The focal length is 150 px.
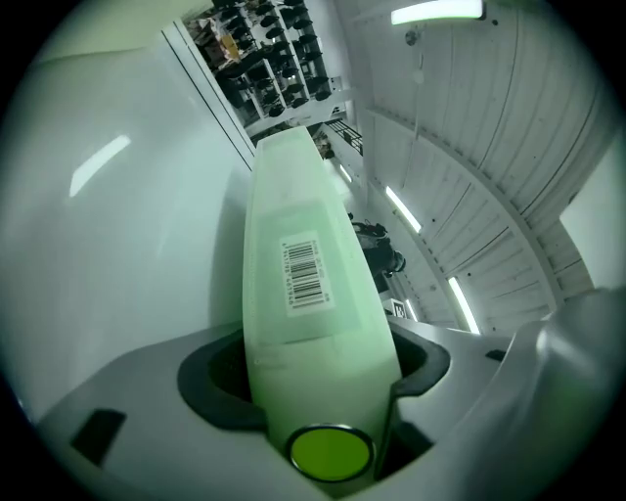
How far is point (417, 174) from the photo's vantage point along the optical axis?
7.497 ft

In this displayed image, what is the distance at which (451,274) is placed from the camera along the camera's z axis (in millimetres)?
2200

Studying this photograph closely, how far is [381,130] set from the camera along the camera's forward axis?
2624 millimetres

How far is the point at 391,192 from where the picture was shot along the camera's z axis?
275.9cm

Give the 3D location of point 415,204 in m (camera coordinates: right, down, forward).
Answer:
(2.135, -0.865, 2.729)

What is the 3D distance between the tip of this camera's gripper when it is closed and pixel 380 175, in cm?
444.4

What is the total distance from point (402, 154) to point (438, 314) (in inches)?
150.41

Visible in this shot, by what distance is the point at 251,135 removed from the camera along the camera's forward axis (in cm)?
236.0

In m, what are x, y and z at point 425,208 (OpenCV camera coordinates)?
(2.161, -0.714, 2.430)

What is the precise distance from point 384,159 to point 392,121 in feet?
3.93

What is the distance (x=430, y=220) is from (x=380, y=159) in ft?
6.58

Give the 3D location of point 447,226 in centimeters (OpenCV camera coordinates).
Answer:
(226.2, -32.6, 200.7)

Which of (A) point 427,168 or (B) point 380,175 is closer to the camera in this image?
(A) point 427,168

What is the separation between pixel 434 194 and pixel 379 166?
197.6 cm

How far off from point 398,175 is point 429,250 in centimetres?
180.9

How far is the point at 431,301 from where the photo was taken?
3.08 meters

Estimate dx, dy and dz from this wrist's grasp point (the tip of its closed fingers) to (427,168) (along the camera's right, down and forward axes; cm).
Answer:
(189.4, -134.6, 184.6)

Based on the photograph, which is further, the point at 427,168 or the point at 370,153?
the point at 370,153

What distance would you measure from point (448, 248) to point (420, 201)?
105.7 cm

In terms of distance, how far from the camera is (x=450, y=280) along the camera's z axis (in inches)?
72.74

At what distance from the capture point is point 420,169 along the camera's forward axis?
2153 mm

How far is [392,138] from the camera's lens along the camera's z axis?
2.44 m
